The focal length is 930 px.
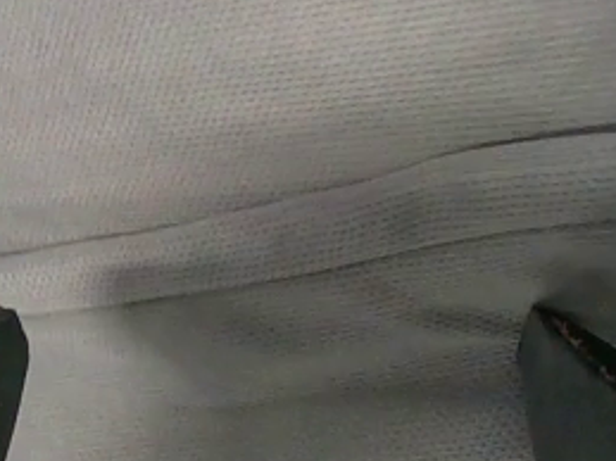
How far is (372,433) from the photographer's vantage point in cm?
16.7

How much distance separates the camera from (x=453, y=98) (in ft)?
0.45

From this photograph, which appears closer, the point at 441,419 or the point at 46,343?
the point at 441,419

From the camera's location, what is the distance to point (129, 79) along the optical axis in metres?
0.15

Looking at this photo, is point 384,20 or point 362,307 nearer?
point 384,20

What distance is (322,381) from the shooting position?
16.7cm

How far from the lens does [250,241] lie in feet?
0.53

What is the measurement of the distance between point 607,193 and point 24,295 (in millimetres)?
113

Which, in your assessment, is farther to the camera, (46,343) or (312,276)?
(46,343)

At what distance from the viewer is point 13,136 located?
0.17 metres

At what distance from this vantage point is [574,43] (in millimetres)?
127

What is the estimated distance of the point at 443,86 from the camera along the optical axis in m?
0.14

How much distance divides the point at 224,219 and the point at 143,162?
0.68 inches

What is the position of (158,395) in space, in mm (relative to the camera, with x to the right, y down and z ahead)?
(-29, 32, 183)

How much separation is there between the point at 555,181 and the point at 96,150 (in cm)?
7.9

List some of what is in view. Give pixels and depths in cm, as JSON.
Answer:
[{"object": "cloth", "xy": [312, 219], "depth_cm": 15.4}]

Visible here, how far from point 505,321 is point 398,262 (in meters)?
0.02

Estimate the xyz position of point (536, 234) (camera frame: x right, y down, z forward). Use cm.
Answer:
(3.4, 0.1, 14.0)
